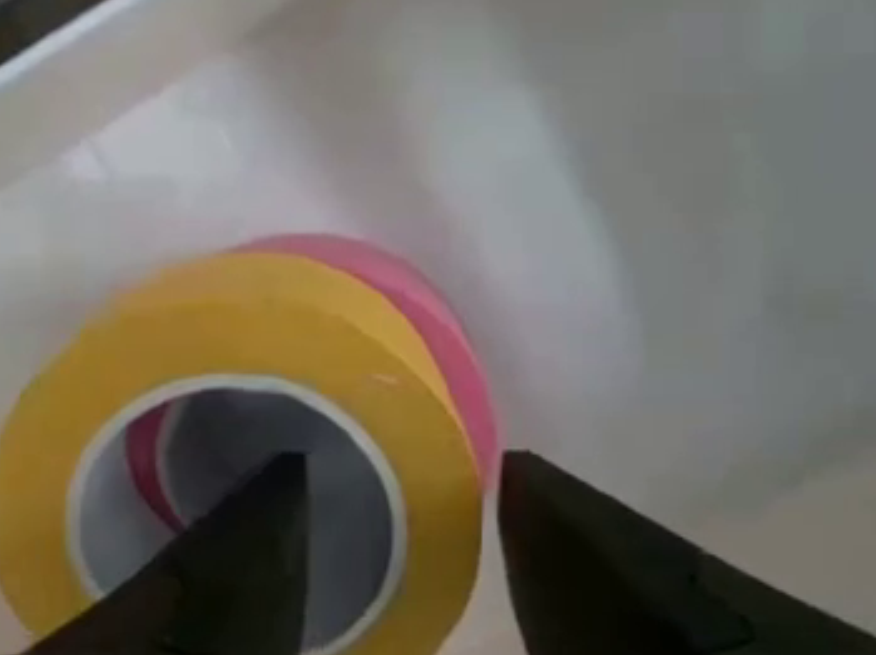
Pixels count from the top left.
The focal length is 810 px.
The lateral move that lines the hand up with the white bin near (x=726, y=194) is 5.5cm right.
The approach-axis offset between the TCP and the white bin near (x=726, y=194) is 4.1cm.
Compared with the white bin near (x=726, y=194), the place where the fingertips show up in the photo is lower.
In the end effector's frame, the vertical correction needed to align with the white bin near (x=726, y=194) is 3.2cm up.
